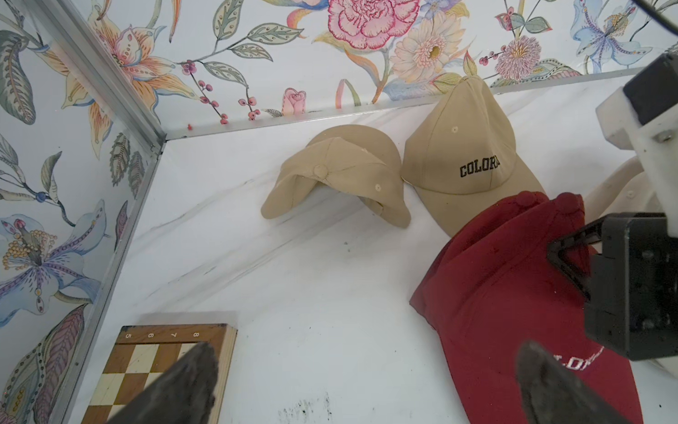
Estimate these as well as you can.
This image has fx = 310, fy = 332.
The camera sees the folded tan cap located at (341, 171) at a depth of 13.9 inches.
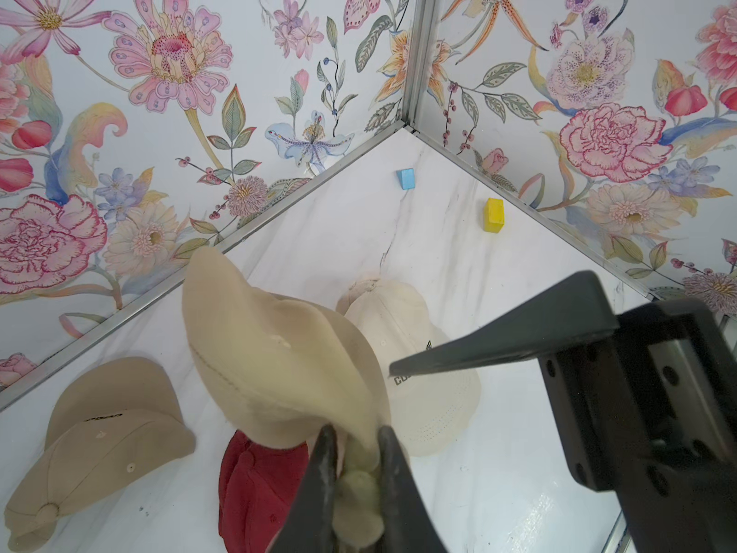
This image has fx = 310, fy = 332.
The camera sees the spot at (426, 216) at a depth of 25.6 inches.
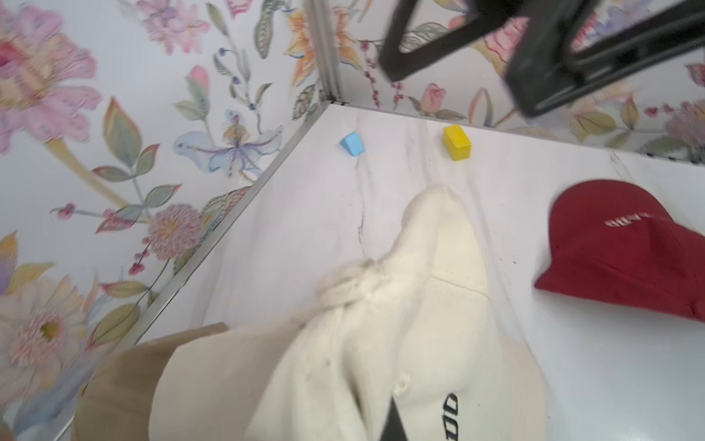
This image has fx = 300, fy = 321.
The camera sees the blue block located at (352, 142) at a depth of 23.1 inches.
